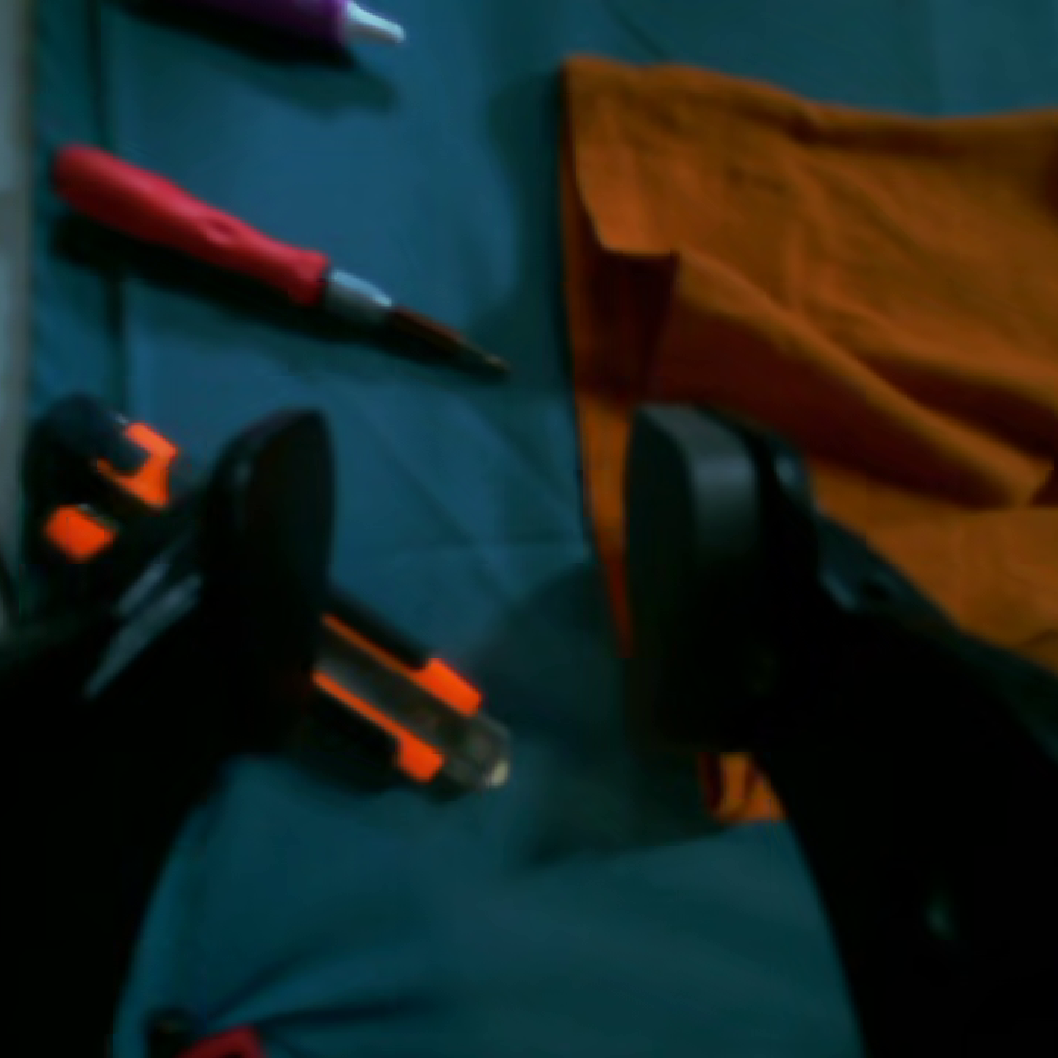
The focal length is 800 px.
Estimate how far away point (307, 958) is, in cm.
21.8
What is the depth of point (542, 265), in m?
0.258
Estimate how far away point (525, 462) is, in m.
0.248
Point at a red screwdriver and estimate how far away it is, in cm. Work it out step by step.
Position in the image: (113, 193)
Edges: (55, 166), (507, 367)
Apparent span = sqrt((507 - 55)^2 + (367 - 166)^2) = 495 px
Physical span: about 14.1 cm
Depth = focal length * physical span / apparent span = 800 * 14.1 / 495 = 22.8 cm
